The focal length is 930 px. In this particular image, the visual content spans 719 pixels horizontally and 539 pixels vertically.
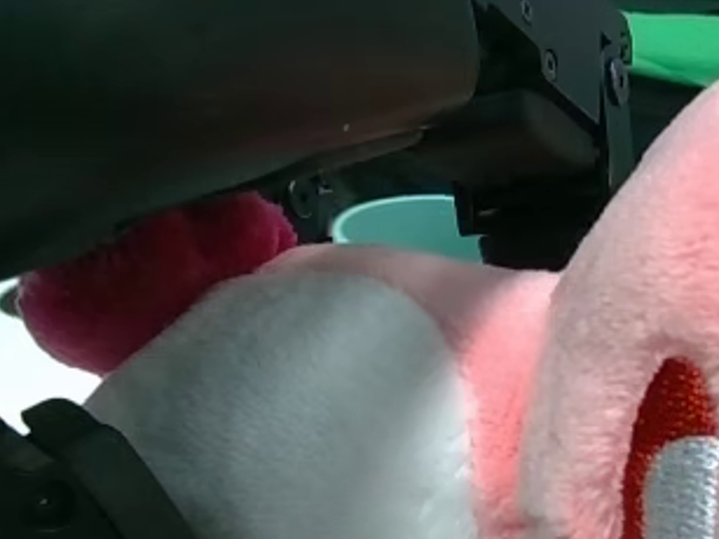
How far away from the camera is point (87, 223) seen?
0.236 ft

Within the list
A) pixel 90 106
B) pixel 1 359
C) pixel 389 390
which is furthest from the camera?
pixel 1 359

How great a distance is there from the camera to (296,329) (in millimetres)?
99

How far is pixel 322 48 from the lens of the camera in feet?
0.245

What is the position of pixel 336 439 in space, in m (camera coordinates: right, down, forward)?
(-0.002, 0.017, 0.092)

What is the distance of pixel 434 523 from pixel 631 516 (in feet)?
0.072

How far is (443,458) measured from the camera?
0.286ft

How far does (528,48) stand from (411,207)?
0.250 metres

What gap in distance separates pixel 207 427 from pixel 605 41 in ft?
0.263

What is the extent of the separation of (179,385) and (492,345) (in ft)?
0.109

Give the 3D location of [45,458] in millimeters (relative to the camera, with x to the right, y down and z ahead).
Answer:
(-27, 17, 85)

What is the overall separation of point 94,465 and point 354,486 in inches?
0.93

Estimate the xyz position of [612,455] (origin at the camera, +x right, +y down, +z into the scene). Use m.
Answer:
(0.020, 0.015, 0.072)

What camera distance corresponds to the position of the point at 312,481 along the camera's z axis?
91 millimetres

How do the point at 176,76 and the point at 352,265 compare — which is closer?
the point at 176,76

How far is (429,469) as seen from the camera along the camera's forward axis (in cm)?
8.7

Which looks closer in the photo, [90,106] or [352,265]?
[90,106]

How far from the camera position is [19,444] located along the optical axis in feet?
0.283

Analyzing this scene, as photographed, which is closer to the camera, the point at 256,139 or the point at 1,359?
the point at 256,139

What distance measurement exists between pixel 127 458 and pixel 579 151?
7.4cm

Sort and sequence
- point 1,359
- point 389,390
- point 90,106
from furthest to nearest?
point 1,359 → point 389,390 → point 90,106

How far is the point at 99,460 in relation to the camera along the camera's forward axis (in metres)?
0.086

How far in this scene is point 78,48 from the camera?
65 millimetres
